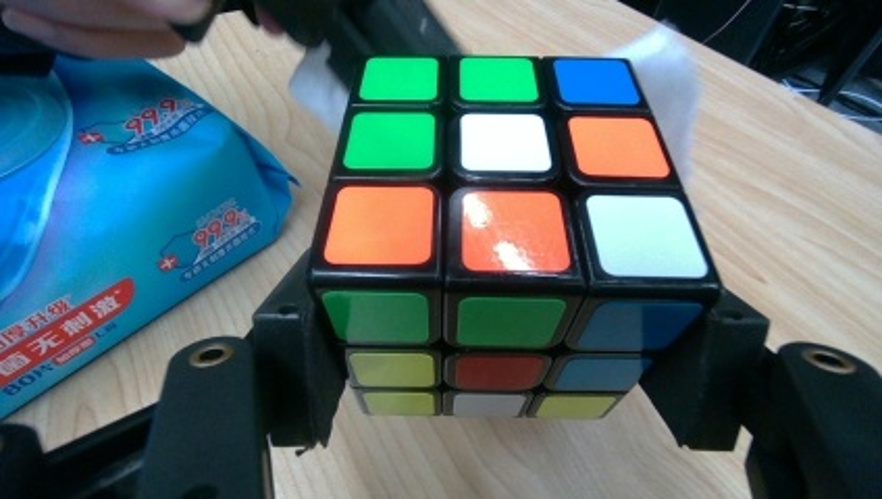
> In three-dimensional space, how far apart are the colour cube seen at (512, 275) and the blue wipes pack seen at (144, 192)? Reply in plain English.
The distance is about 154 millimeters.
> how wide the colour cube is? Reply in plain English.
Around 50 millimeters, I'd say.
> Which one is deeper in the image, the blue wipes pack or the colour cube? Reply in plain English.
The more distant is the blue wipes pack.
